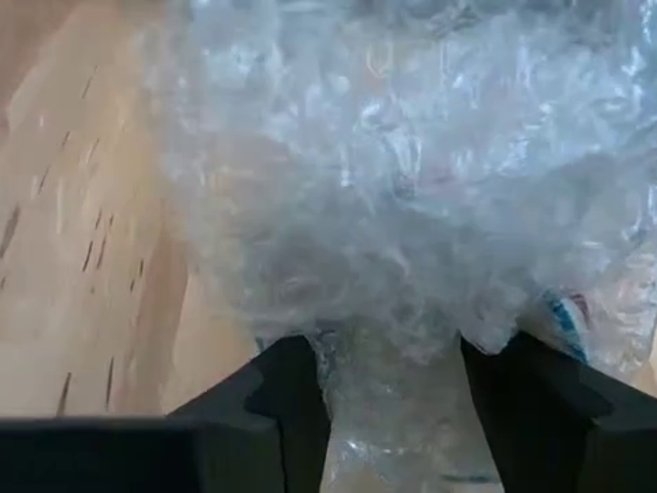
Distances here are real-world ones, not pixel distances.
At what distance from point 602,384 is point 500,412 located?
0.02m

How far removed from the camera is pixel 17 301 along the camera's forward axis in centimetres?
17.9

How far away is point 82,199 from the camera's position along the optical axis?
0.685 feet

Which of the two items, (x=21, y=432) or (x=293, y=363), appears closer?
(x=21, y=432)

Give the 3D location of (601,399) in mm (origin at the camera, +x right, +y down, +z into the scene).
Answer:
(39, 22, 60)

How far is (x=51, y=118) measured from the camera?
9.24 inches

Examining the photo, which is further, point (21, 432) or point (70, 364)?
point (70, 364)

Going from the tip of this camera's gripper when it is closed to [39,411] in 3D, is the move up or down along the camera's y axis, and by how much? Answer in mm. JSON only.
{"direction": "down", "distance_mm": 36}

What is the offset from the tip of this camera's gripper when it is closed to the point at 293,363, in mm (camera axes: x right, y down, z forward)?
(-25, -1, -34)

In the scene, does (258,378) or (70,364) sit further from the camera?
(70,364)

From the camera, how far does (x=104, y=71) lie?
0.26m

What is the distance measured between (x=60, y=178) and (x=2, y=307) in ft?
0.21

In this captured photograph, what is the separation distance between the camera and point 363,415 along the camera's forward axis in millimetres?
94

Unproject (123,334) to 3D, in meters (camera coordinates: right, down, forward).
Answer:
(-0.078, 0.034, 0.176)

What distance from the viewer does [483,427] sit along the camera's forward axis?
0.09 metres

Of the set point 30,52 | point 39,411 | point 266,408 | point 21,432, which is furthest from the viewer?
point 30,52

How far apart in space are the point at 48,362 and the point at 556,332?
0.558ft

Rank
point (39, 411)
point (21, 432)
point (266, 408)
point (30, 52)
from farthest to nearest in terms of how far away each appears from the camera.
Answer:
point (30, 52)
point (39, 411)
point (266, 408)
point (21, 432)

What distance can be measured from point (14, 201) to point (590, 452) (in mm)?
232

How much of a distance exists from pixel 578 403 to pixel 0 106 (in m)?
0.28

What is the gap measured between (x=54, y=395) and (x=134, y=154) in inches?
4.64

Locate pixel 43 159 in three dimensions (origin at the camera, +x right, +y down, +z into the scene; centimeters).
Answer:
(-13.3, -4.1, 21.9)

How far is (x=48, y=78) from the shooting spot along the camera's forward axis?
250mm

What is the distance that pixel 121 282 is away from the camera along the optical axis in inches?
7.39

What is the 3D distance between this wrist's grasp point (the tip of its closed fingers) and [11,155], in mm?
210

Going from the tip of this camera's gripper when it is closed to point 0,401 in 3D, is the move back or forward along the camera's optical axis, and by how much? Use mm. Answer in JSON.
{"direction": "forward", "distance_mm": 51}

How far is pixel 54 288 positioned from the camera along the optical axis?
0.18 metres
